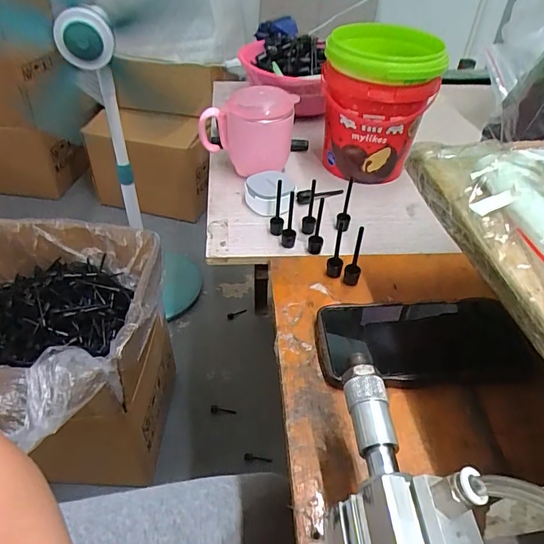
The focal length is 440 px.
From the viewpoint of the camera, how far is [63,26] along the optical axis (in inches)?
33.80

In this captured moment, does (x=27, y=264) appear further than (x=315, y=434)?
Yes

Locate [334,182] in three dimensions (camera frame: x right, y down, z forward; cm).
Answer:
(7.7, -11.1, 55.0)

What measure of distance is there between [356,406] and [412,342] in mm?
281

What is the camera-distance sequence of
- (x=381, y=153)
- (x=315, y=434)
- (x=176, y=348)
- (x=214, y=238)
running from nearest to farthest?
(x=315, y=434), (x=214, y=238), (x=381, y=153), (x=176, y=348)

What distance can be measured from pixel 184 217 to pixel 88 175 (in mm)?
394

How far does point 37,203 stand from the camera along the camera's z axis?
5.889 ft

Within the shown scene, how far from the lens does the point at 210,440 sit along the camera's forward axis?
1.094 m

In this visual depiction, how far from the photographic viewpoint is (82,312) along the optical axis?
0.865 m

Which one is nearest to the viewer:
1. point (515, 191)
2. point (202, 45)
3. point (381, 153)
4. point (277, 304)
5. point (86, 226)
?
point (515, 191)

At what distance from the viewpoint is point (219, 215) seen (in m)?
0.504

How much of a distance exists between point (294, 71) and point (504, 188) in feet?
1.484

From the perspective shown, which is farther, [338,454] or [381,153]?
[381,153]

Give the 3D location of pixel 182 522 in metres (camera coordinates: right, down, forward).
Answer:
(-0.085, 0.237, 0.420)

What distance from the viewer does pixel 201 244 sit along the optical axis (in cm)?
152.3

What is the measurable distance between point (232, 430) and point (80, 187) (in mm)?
1170

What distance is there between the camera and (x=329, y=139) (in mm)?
555

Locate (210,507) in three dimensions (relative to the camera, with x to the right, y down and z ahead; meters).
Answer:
(-0.061, 0.234, 0.441)

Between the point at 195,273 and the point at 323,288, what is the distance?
44.06 inches

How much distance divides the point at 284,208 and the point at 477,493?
37.0 cm

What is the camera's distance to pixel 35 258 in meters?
0.966

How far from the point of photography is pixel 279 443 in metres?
1.062

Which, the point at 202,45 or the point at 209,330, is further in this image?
the point at 202,45
